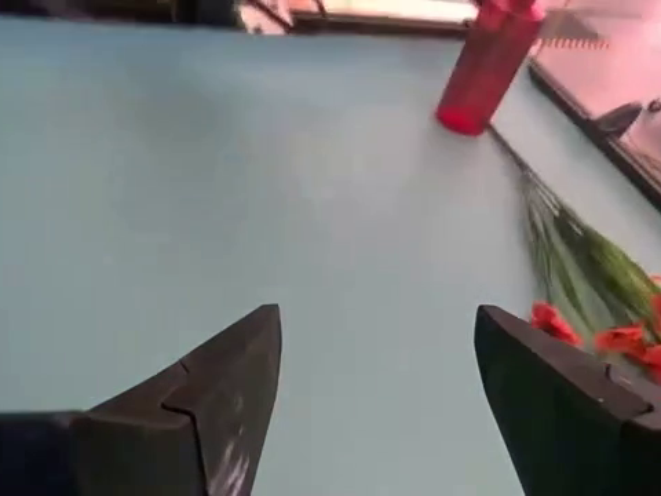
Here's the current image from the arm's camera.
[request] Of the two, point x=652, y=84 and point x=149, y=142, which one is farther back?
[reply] point x=652, y=84
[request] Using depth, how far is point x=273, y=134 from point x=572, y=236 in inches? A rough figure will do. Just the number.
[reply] 10
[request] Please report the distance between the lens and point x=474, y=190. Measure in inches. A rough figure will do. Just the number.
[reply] 15
